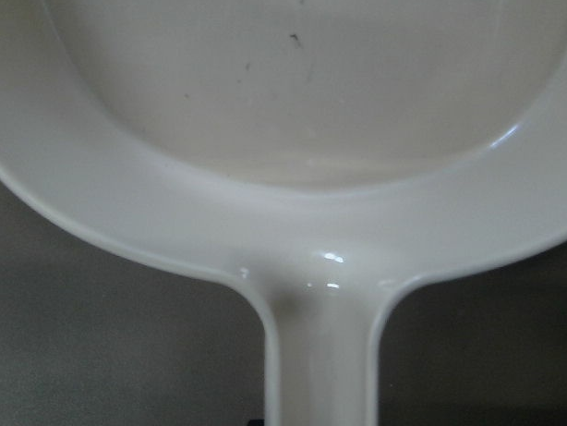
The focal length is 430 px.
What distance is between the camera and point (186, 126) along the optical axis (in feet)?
0.539

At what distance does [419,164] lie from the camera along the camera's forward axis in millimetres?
166

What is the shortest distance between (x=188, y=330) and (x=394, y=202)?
0.105 meters

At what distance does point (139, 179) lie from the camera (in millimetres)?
160

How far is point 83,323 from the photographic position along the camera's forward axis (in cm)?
19.0

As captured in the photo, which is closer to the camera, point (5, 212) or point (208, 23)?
point (208, 23)

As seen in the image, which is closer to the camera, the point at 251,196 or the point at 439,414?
the point at 251,196

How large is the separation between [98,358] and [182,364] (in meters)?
0.038

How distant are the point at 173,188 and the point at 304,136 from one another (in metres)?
0.053

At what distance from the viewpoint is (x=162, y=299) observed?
0.187 meters

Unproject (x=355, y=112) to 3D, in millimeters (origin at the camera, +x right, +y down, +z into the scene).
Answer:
(27, -38, 162)

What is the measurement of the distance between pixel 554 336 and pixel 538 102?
106mm

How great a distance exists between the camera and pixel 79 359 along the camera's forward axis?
19.5 centimetres

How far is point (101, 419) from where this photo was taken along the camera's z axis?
20.4cm

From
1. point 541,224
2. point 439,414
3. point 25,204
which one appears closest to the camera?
point 541,224

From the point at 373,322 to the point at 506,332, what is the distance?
0.078 m

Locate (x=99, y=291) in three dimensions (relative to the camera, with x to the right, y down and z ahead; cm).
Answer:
(-8.0, 3.4, 18.6)

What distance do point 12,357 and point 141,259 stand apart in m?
0.104

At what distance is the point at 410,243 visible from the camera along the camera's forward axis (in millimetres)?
155

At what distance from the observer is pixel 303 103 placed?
0.161m

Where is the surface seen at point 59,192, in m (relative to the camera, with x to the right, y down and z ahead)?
(-0.076, -0.007, 0.145)

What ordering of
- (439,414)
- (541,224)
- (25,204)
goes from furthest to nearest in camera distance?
(439,414)
(25,204)
(541,224)

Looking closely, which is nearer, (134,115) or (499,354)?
(134,115)
